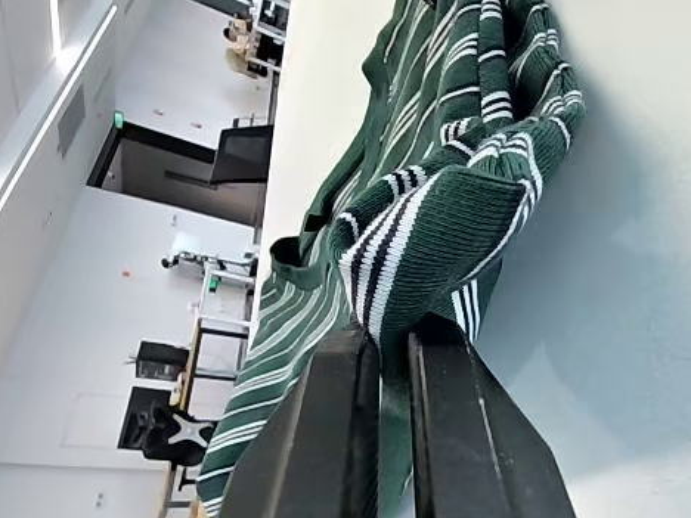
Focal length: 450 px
How far is the spot at pixel (662, 509) from where the picture was taken (millimeters)?
79 mm.
How far is the spot at pixel (474, 430) from where the picture was taken (millimeters)?
57 mm.
How far is the spot at pixel (322, 411) from where the picture was taken (millimeters)?
63 mm.
How far is the spot at pixel (307, 380) from where the picture was taken (millimeters)?
69 mm.
How far is the spot at pixel (526, 197) from where the picture was taken (millimeters)?
84 mm.
How far is the spot at pixel (254, 453) from where the picture was taken (millimeters)?
60 mm.
Estimate how far from the lens the spot at pixel (459, 391) is. Measure in millimeters.
63 mm.
Please estimate how far the spot at pixel (459, 391) lies from the spot at pixel (526, 197). Measure in millimeters.
41 mm.
